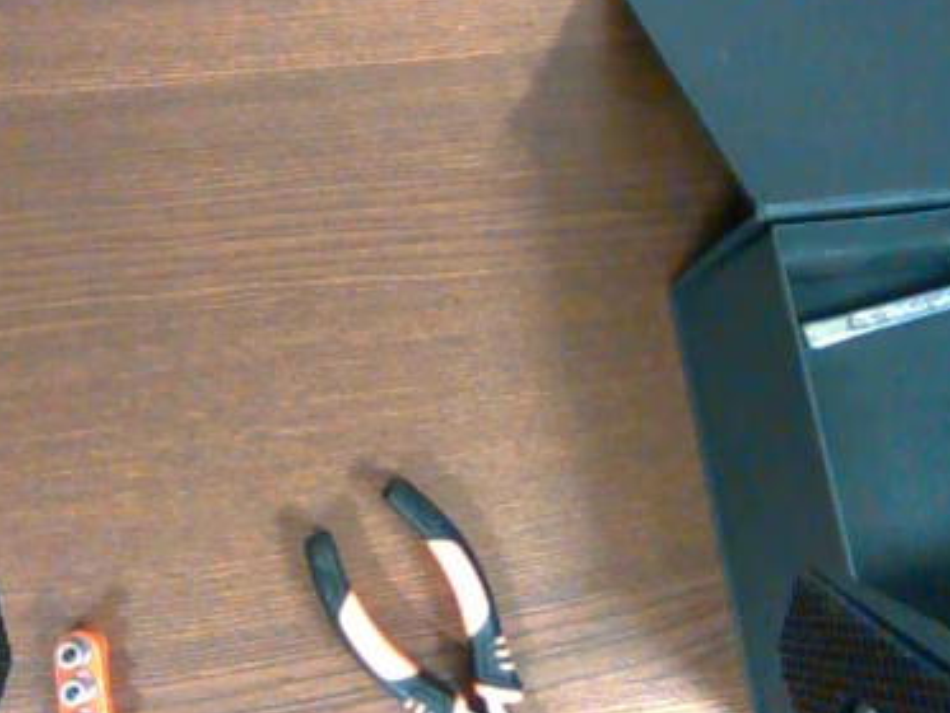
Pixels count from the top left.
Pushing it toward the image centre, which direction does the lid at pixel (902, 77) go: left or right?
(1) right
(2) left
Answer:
2
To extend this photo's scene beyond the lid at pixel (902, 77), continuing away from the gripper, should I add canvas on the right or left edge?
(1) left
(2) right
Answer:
2
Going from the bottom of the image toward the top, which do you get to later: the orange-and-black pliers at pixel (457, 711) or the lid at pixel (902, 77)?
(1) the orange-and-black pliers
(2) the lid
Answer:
2
